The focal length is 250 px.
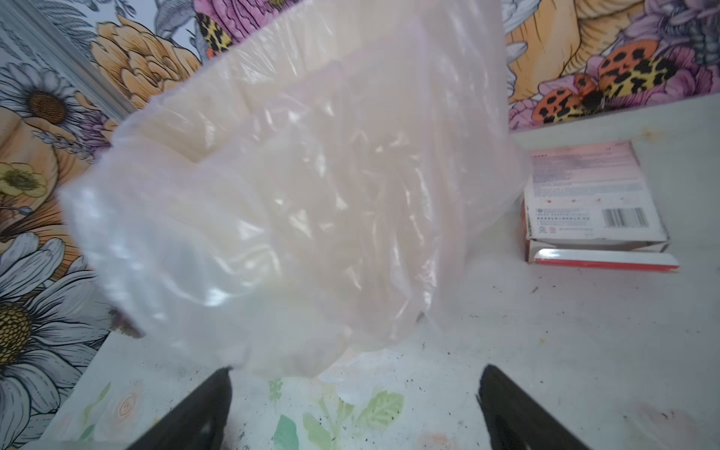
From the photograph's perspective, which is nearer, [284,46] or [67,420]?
[284,46]

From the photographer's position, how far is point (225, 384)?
86 millimetres

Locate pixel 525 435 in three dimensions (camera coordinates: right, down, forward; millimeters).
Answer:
(48, 52, 70)

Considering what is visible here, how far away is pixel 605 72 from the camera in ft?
1.157

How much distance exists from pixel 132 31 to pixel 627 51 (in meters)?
0.770

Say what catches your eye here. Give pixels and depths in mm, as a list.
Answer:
- pink carton [584,187]: 270 mm

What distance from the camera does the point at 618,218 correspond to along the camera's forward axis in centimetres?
24.2

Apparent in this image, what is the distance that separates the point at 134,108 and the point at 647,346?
3.004ft

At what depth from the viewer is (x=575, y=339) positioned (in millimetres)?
239

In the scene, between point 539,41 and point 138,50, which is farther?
point 138,50

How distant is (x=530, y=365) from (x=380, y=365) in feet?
0.486

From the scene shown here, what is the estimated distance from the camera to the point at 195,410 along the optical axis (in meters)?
0.073

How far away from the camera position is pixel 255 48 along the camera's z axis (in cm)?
24.1

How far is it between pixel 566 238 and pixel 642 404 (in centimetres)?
13.4

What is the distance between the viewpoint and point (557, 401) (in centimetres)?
22.0

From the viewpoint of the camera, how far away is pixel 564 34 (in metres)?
0.333

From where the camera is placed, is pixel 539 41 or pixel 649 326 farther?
pixel 539 41

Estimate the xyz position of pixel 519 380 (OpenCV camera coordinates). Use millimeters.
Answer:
(157, 128, 237)
